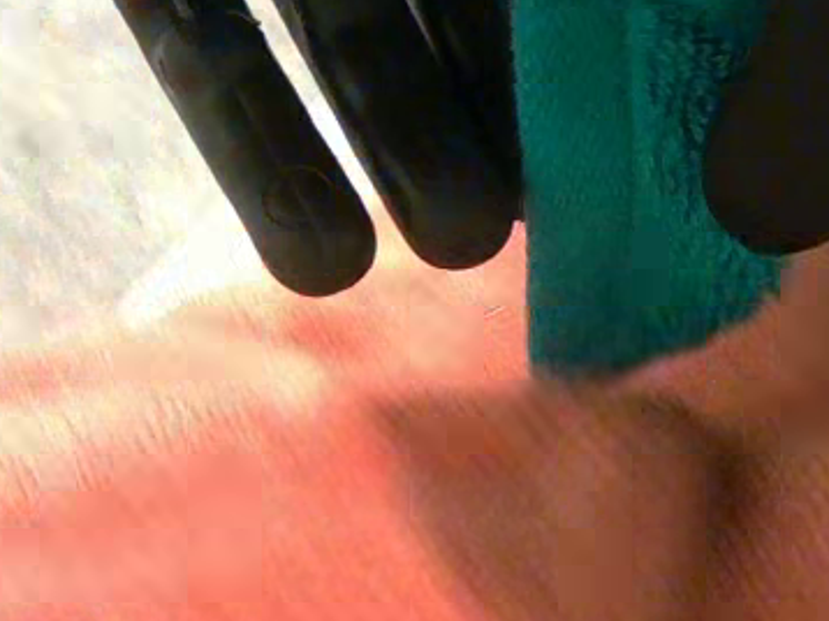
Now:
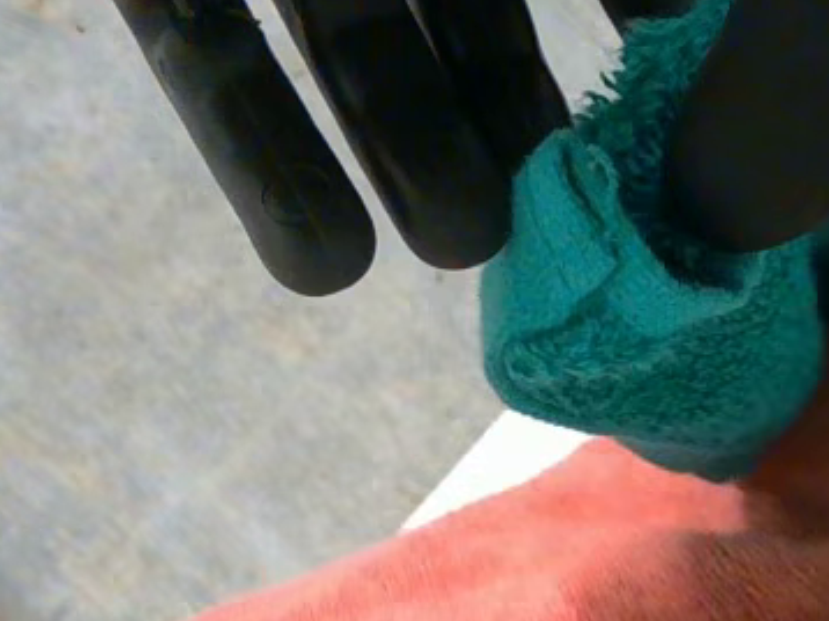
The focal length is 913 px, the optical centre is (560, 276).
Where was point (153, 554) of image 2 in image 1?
out of view
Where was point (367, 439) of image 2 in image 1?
out of view
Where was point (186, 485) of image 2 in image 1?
out of view
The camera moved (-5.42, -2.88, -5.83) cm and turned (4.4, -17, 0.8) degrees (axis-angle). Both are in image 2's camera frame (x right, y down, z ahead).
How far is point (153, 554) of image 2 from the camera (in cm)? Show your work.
Match in image 1: out of view, so can't triangulate
Depth by eye ≈ 60.9 cm
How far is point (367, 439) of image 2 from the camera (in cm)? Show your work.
Match in image 1: out of view, so can't triangulate
Depth by eye ≈ 63.6 cm
